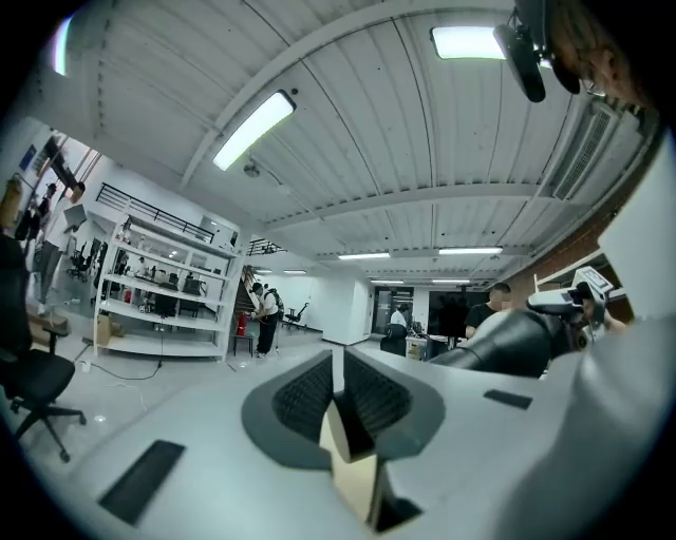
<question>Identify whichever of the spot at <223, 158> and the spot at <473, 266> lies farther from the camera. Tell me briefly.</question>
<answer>The spot at <473, 266>, I'd say.</answer>
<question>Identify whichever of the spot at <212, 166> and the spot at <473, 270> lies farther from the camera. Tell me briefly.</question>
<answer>The spot at <473, 270>, I'd say.</answer>
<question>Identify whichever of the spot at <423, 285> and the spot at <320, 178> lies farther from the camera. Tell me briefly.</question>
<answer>The spot at <423, 285>, I'd say.</answer>
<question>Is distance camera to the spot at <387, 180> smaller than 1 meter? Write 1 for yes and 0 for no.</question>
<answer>0</answer>
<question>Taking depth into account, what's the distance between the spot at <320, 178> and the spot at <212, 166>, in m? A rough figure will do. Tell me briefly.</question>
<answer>Roughly 1.7 meters in a straight line.</answer>
